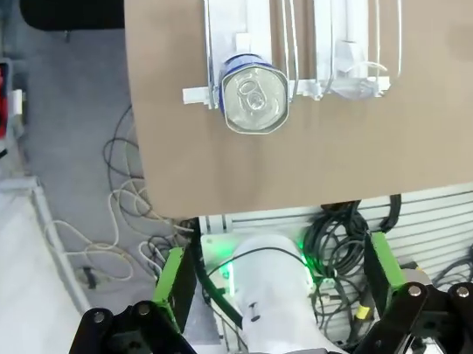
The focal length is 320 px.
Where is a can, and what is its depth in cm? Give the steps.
Pixel: (253, 87)
Opposite edges: (219, 93), (288, 93)
Apparent size = 288 - 219 = 69 px
Actual size ≈ 4.8 cm
Distance from the camera = focal length × actual size / apparent size = 320 × 4.8 / 69 = 22.3 cm
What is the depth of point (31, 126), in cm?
113.0
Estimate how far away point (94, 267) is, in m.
1.440
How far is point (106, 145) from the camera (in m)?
1.228
